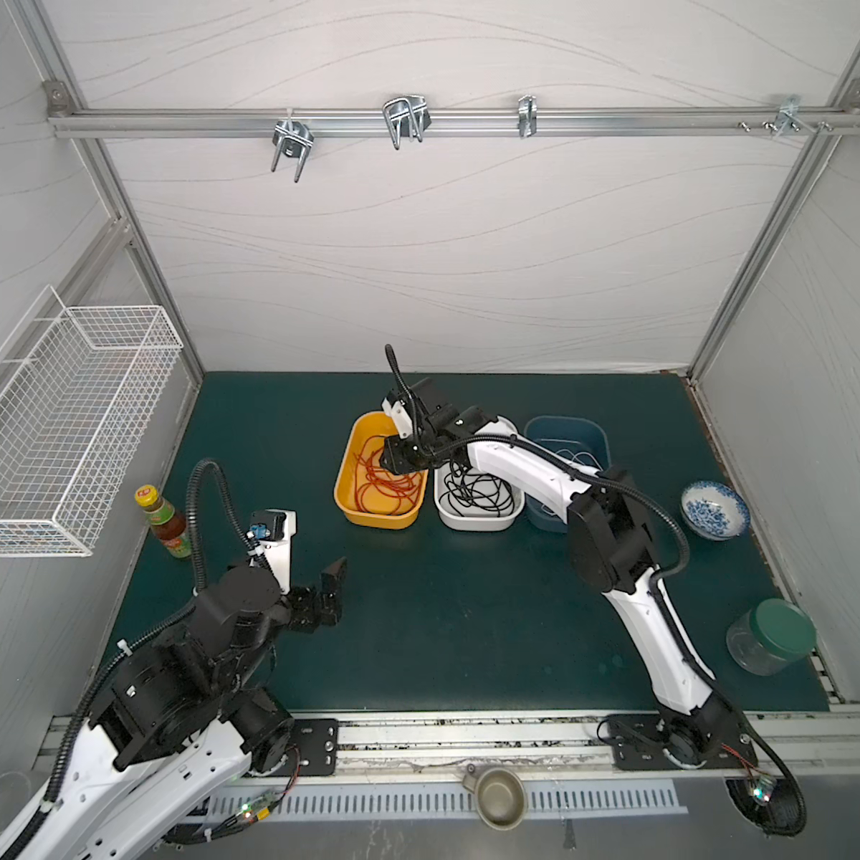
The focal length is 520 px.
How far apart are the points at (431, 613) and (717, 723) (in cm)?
42.3
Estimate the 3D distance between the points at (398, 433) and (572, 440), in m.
0.414
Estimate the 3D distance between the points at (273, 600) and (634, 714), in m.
0.592
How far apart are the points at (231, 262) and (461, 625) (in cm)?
81.0
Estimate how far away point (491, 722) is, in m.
0.782
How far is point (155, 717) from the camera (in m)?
0.441
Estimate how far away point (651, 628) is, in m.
0.628
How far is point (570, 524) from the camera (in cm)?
57.4
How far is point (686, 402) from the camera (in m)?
1.201
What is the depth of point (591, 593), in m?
0.618
